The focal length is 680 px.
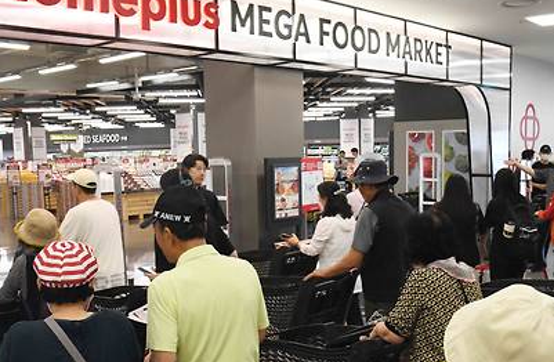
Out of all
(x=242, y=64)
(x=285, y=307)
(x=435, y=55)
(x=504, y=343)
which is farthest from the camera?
(x=435, y=55)

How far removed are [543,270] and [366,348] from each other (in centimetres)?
537

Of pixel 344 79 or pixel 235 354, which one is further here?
pixel 344 79

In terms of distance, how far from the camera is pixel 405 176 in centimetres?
1268

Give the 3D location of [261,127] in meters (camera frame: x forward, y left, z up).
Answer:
(8.02, 0.18, 0.62)

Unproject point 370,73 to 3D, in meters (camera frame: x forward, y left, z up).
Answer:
(8.67, -1.19, 1.35)

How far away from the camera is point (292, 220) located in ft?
27.4

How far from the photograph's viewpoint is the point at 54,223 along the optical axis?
387 cm

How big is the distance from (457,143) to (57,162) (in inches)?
581

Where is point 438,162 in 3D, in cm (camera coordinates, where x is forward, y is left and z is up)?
(1221, -291, 33)

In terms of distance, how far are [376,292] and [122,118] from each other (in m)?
27.1

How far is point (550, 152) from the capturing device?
12.7 m

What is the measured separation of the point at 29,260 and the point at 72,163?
1890cm

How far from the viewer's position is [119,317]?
217 cm

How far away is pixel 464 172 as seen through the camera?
11818mm

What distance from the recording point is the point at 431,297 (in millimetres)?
2676

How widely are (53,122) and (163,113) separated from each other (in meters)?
10.0

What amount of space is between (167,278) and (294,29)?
18.0ft

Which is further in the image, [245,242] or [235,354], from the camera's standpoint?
[245,242]

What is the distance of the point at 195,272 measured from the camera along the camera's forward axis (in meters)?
2.33

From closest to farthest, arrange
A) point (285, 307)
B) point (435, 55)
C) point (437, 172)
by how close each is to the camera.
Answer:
point (285, 307)
point (435, 55)
point (437, 172)

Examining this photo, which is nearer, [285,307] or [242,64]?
[285,307]

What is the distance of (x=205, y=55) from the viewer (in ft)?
22.0
